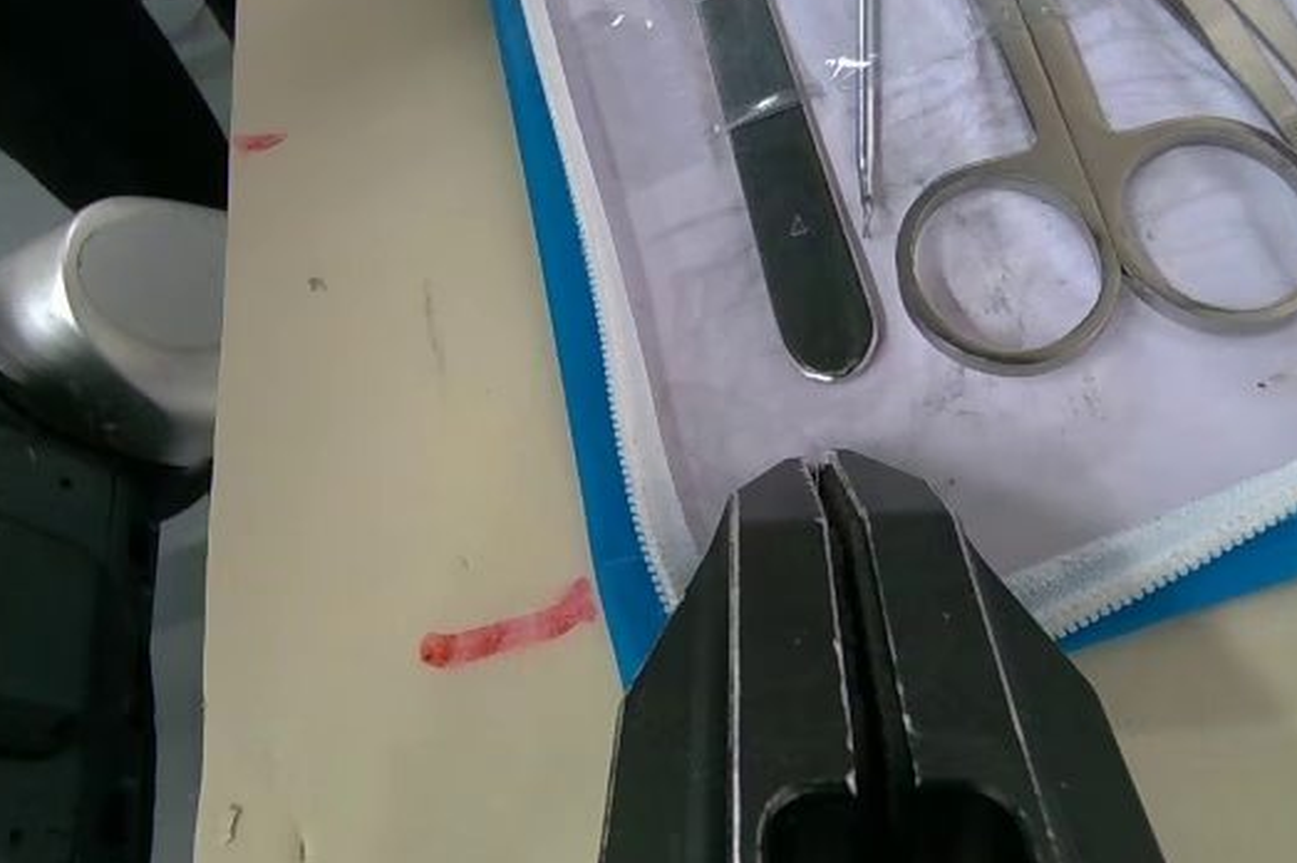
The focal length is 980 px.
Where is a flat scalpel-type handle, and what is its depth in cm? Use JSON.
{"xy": [774, 167], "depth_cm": 12.2}
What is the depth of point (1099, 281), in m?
0.106
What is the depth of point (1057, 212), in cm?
11.2
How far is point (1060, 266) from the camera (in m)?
0.109
